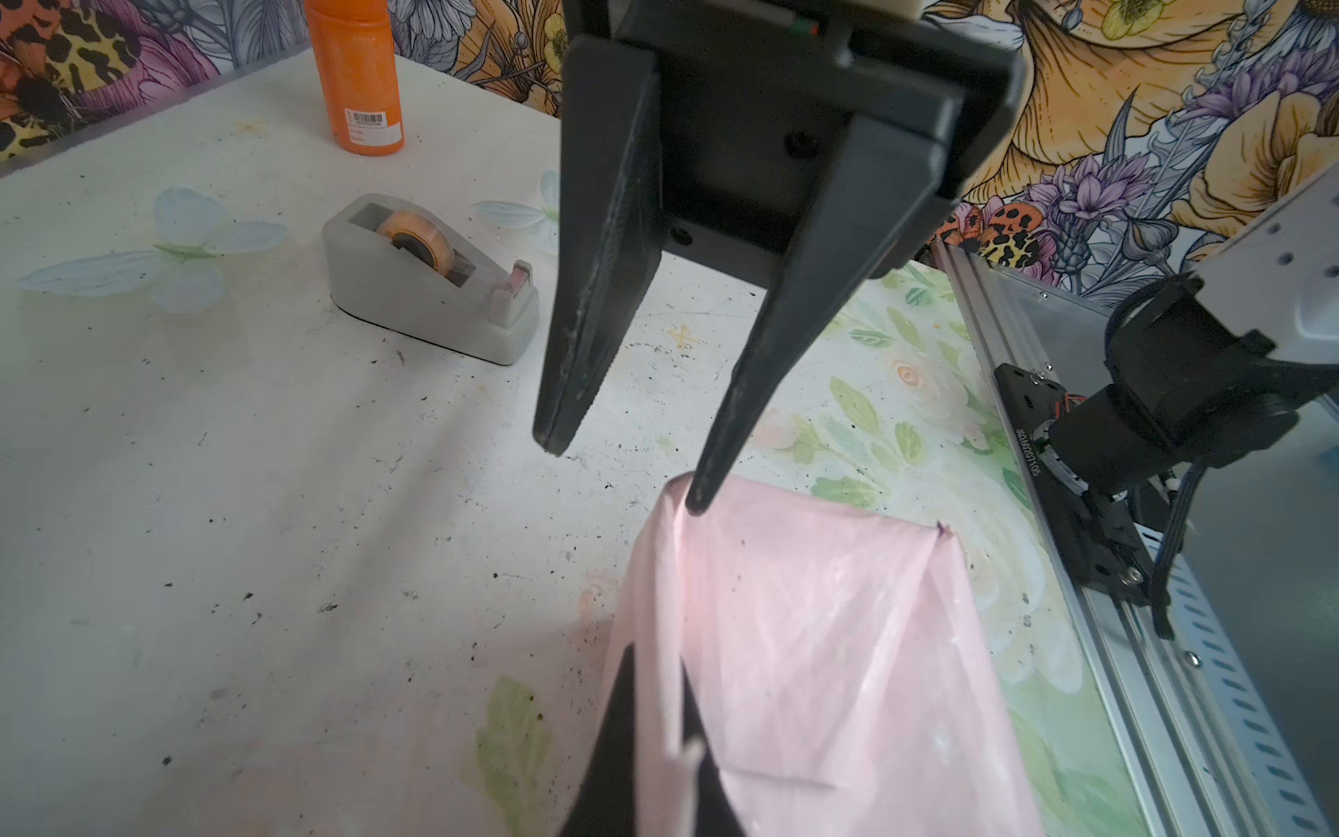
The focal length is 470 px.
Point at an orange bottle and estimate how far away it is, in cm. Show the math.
Pixel: (360, 30)
Edges: (321, 81), (394, 70)
Apparent size = sqrt((394 - 321)^2 + (81 - 70)^2) = 74 px
True size ≈ 5.3 cm
Distance = focal length * true size / apparent size = 470 * 5.3 / 74 = 33.7 cm
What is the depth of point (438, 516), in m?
0.232
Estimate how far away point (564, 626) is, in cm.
21.8
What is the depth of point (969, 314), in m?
0.503
